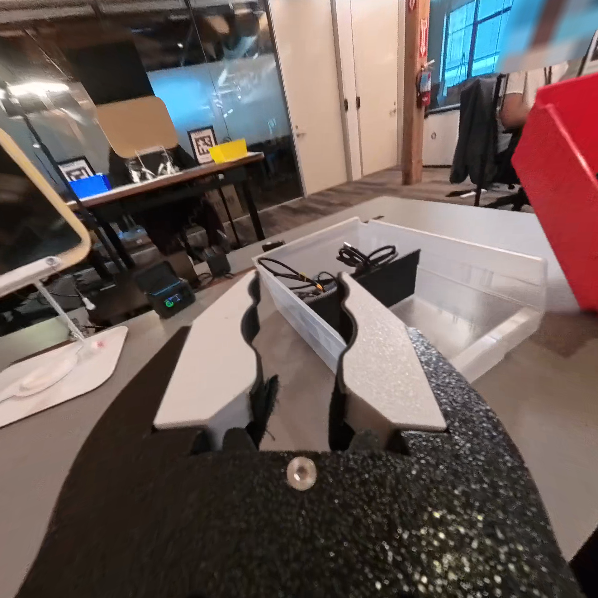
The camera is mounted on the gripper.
Q: distance from the surface at (x=491, y=334) to the surface at (x=78, y=177)? Roughly is fine.
A: My estimate is 2.8 meters.
Q: From where this photo was taken, how far away is the surface at (x=375, y=169)? Roughly is fine.
A: It's roughly 4.7 meters from the lens.
Q: I'm trying to figure out if the surface at (x=0, y=58) or the surface at (x=78, y=177) is closer to the camera. Which?
A: The surface at (x=78, y=177) is closest.
Q: Compute the depth of the surface at (x=91, y=121) in camera coordinates. Roughly is fine.
A: That's 2.8 meters.
